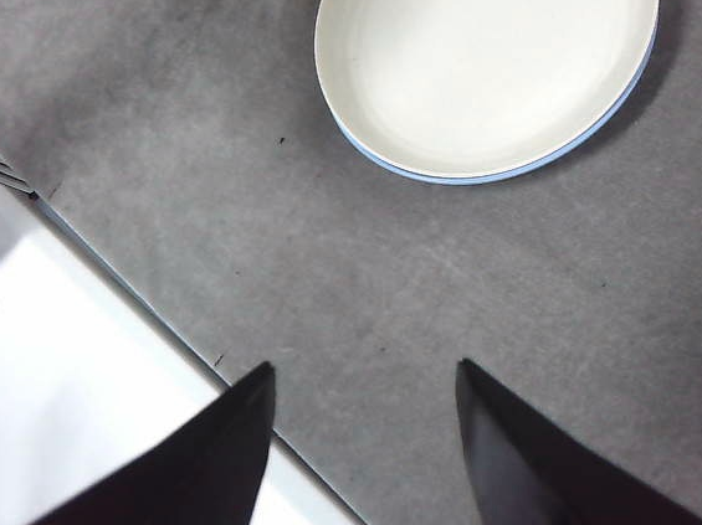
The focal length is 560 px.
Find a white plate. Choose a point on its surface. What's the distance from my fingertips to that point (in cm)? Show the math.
Where the fingertips would meet: pixel (367, 379), depth ≈ 12.3 cm
White plate: pixel (490, 53), depth ≈ 34.9 cm
Ahead = object depth - fingertip depth = 34.9 - 12.3 = 22.6 cm
Right of the fingertips ≈ 7.8 cm
Down from the fingertips ≈ -14.9 cm
Distance = √(ahead² + right² + down²) = √(22.6² + 7.8² + (-14.9)²) = 28.2 cm
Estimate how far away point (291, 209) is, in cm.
38.3
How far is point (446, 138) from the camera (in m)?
0.344
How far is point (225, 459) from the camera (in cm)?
9.0
